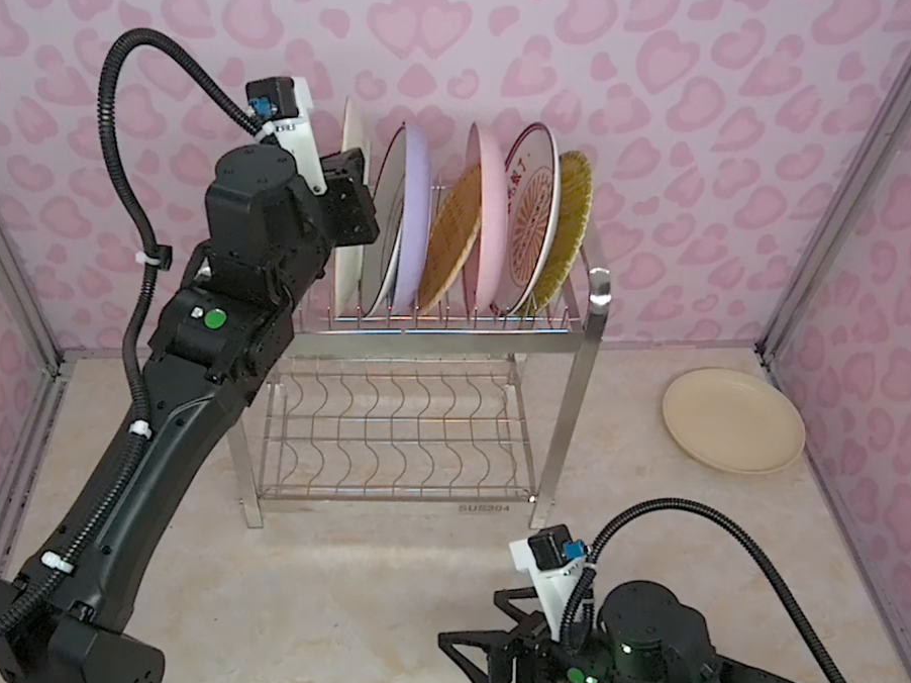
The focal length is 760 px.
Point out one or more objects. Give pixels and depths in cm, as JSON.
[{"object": "purple bear plate", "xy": [418, 190], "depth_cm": 69.9}, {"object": "white plate orange sunburst", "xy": [530, 176], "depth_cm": 82.3}, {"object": "white plate dark rim", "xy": [387, 294], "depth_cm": 74.0}, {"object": "pink bear plate", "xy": [480, 293], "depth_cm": 74.4}, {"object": "green rimmed woven bamboo plate", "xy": [577, 206], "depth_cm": 72.6}, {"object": "cream round plate", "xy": [735, 422], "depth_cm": 116.5}]
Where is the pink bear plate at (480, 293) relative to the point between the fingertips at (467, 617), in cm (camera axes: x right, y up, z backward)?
1.4, 31.7, -0.9
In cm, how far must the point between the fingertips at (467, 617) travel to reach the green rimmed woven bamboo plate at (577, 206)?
41.1
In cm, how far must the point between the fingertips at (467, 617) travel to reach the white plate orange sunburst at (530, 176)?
47.2
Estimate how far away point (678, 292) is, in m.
1.191
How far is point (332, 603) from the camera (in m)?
0.953
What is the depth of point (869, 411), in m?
1.047
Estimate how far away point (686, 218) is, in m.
1.087
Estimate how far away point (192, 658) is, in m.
0.918
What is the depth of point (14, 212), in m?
1.059
